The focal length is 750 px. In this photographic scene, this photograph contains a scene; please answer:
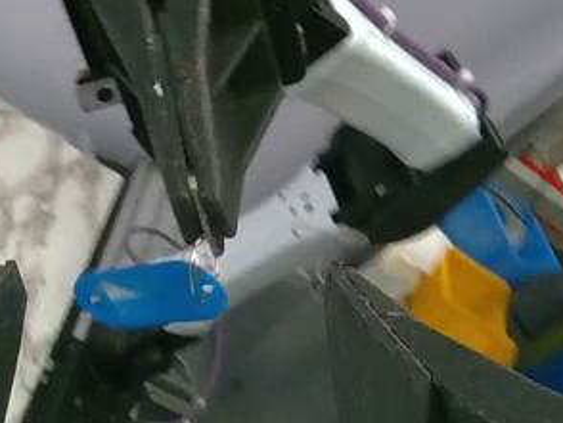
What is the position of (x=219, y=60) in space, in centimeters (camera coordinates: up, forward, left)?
(4.3, 21.2, 1.8)

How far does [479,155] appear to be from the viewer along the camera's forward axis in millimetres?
528

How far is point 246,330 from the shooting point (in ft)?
3.037

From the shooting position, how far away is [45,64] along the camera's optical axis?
0.878m

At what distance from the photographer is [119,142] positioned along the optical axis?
37.36 inches

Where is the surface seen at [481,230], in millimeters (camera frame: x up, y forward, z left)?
(-31, 1301, -333)

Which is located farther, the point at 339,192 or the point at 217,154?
the point at 339,192

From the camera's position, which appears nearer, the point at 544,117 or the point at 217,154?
the point at 217,154

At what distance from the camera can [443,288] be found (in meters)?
1.114

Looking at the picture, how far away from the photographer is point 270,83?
0.240 m

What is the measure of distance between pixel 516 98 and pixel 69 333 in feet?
1.784

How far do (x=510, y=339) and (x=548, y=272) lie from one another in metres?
0.236

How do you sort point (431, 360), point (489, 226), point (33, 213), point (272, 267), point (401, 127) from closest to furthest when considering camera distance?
point (431, 360)
point (401, 127)
point (272, 267)
point (33, 213)
point (489, 226)

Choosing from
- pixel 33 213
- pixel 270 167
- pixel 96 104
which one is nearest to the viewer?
pixel 96 104

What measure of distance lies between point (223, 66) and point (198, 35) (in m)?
0.020

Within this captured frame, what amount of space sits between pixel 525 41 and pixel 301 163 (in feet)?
0.994

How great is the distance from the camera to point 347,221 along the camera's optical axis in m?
0.578

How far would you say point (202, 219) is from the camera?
18.4 cm

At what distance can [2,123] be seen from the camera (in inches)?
33.96

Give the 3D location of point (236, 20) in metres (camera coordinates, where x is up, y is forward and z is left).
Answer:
(0.059, 0.228, 0.014)

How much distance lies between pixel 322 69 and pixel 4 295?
29.6 centimetres

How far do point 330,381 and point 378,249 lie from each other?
0.400 metres

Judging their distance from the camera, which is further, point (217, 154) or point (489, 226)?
point (489, 226)
